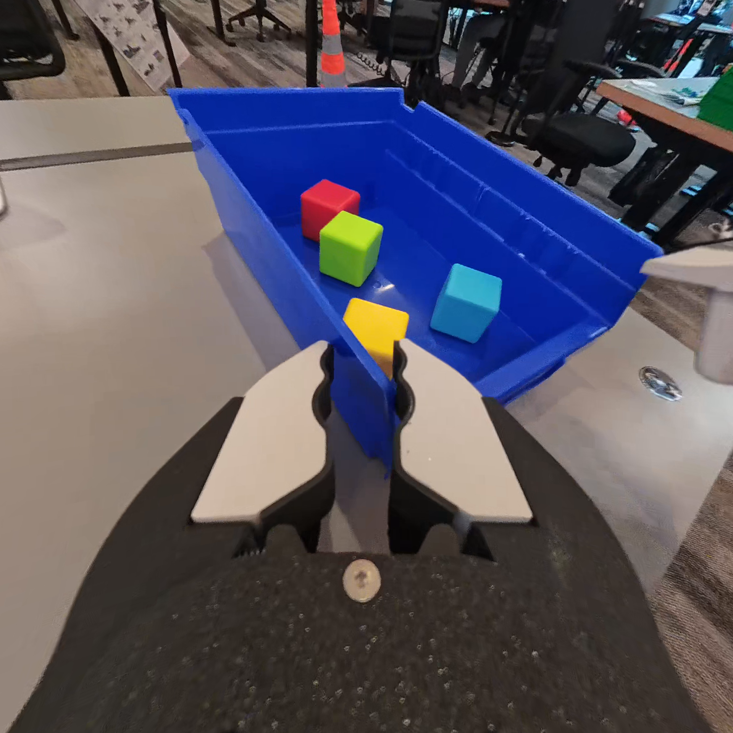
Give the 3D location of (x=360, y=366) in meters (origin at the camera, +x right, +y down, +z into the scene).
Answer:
(-0.002, 0.000, 0.125)

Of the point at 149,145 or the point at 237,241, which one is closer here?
the point at 237,241

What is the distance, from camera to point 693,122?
911mm

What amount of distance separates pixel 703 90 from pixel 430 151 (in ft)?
5.921

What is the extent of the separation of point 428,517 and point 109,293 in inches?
11.22

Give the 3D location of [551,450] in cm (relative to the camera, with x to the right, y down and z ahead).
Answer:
(13.0, 5.9, 21.6)

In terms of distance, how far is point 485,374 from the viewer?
0.244 m

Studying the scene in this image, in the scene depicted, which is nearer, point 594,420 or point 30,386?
point 30,386

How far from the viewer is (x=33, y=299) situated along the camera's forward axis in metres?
0.223

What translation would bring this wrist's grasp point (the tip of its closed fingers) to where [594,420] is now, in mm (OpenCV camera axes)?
(176, 51, 92)

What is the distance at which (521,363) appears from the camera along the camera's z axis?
18.5cm

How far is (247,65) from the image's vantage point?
2744mm

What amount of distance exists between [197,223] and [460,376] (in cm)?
31.2

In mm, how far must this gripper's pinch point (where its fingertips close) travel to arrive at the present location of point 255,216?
92

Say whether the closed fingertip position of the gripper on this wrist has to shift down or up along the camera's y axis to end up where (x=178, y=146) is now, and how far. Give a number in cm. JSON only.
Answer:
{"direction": "up", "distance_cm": 26.0}

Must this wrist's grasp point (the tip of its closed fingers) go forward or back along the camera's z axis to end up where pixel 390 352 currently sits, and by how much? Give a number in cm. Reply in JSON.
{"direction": "forward", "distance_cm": 4.4}

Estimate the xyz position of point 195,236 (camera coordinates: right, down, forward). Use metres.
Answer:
(-0.161, -0.122, 0.289)

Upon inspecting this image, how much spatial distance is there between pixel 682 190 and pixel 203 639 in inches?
159.07

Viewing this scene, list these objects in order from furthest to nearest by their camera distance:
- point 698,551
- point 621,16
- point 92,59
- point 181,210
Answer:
point 621,16 → point 92,59 → point 698,551 → point 181,210

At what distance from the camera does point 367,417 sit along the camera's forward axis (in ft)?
0.493

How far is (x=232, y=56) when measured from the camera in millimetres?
2823

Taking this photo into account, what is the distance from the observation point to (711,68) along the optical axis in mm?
3629

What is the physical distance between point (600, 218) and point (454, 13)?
5.521 m

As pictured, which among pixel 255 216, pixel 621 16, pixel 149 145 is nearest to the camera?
pixel 255 216

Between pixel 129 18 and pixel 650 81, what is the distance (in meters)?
2.297

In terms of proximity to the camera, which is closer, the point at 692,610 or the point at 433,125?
the point at 433,125

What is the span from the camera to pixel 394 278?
0.292 m
